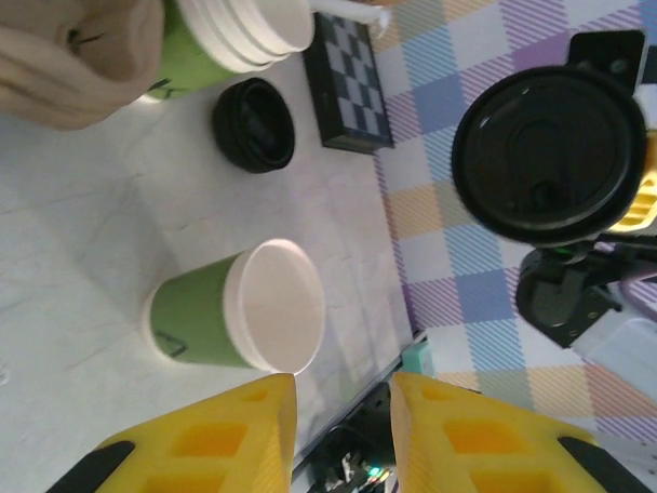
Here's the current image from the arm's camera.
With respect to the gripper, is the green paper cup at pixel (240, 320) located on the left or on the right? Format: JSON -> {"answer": "left"}
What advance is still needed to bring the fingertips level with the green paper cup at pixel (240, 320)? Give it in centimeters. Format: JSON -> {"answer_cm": 13}
